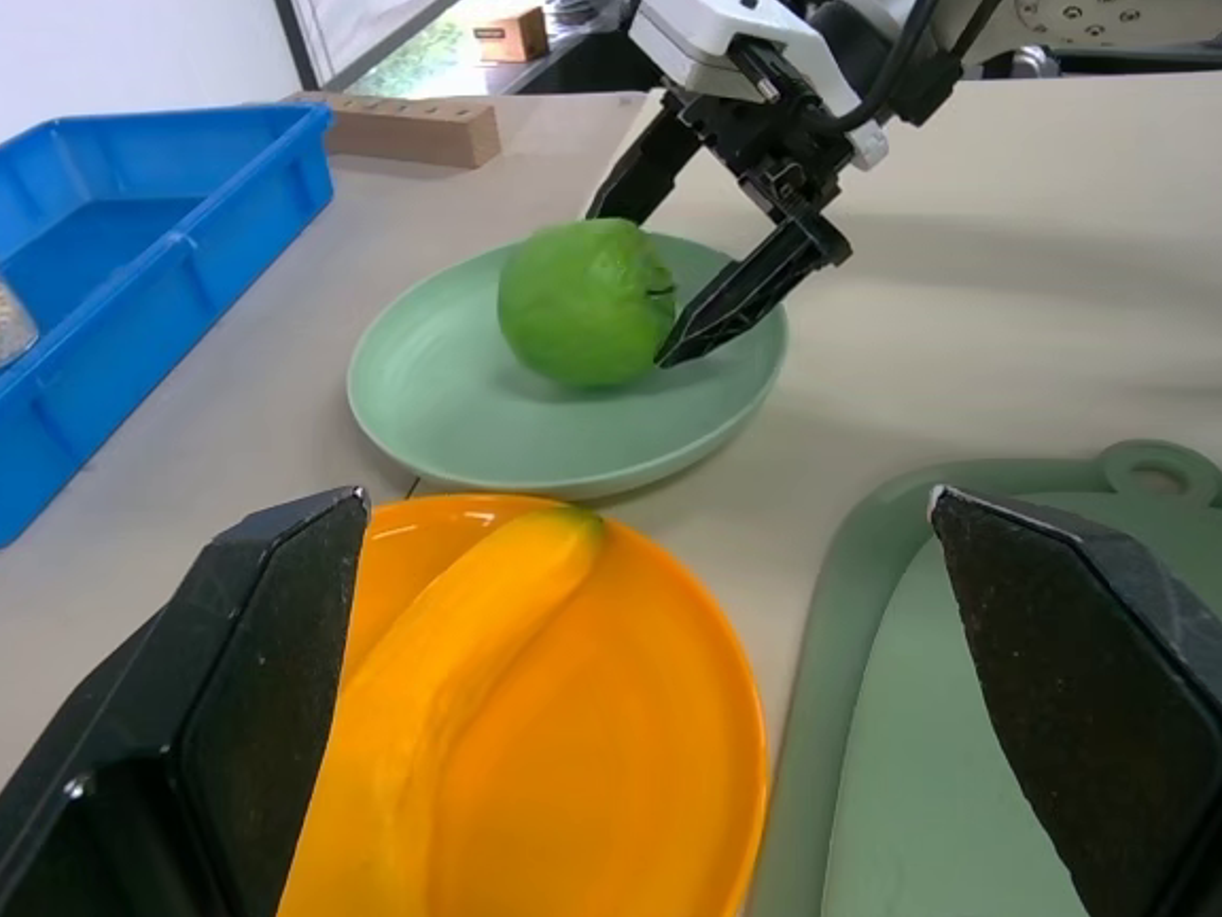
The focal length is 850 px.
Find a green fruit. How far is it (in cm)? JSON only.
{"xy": [586, 289], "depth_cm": 32.4}
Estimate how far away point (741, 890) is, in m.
0.202
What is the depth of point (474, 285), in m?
0.442
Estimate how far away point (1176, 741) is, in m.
0.063
